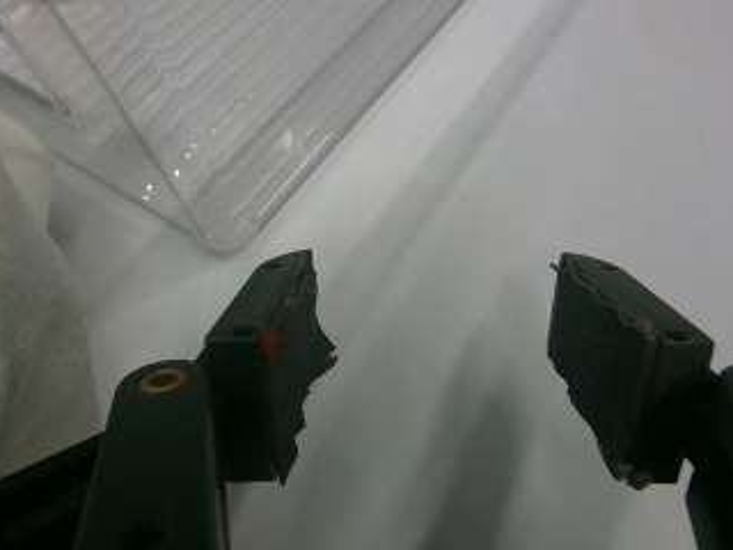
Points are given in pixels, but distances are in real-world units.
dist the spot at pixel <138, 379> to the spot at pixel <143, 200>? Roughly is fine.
Approx. 0.10m
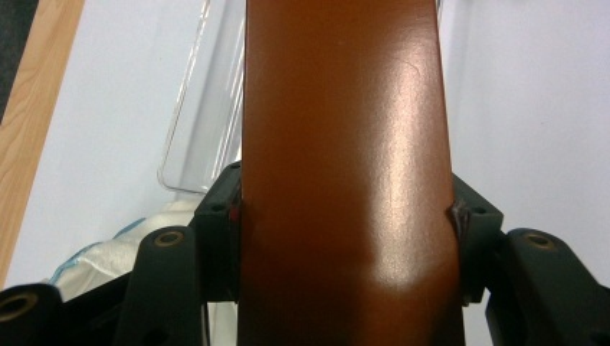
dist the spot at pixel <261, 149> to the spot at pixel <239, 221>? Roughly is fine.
Approx. 0.02m
